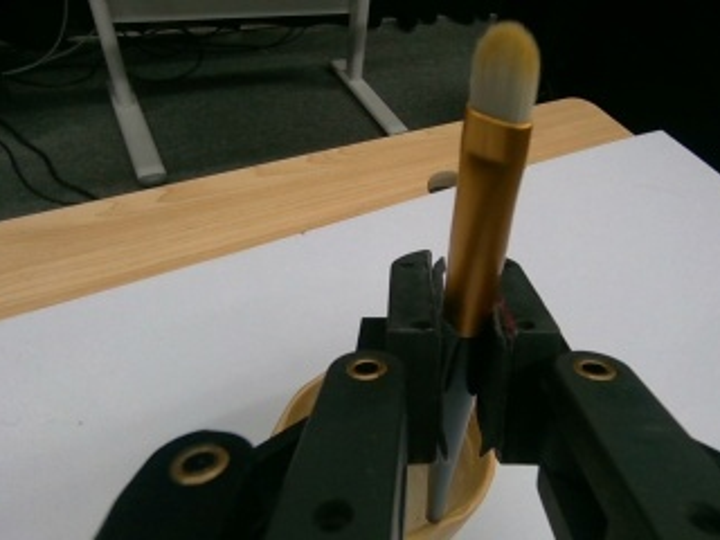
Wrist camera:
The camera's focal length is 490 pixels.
Compare the depth of the surface at (536, 219) and the surface at (7, 435). Which is farther? surface at (536, 219)
Say the depth of the surface at (61, 275). I need it in cm. Just the number. 31.6
quick q: the surface at (190, 214) under 20 centimeters from the cam? no
please estimate depth for the surface at (246, 412)
I need it in cm. Just the number. 25.1
